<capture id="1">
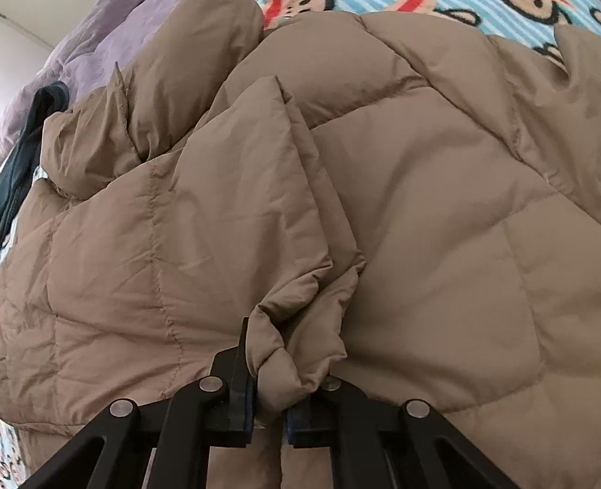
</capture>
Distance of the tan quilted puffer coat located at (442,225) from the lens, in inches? 3.1 inches
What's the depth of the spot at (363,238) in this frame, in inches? 3.7 inches
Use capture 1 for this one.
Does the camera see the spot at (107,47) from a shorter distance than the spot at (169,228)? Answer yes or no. no
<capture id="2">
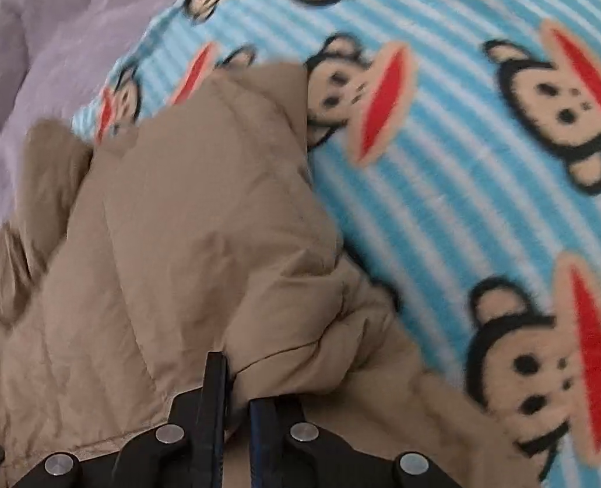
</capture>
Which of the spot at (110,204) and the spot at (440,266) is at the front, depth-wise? the spot at (440,266)
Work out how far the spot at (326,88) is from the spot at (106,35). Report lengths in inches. 13.0 inches
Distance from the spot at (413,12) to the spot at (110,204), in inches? 8.0 inches
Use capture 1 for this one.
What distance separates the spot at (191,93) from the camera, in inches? 5.3 inches
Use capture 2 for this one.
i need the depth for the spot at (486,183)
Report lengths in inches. 5.2 inches
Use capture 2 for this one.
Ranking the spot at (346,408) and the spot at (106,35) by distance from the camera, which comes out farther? the spot at (106,35)
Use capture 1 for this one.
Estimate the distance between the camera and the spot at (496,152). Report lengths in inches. 3.0 inches
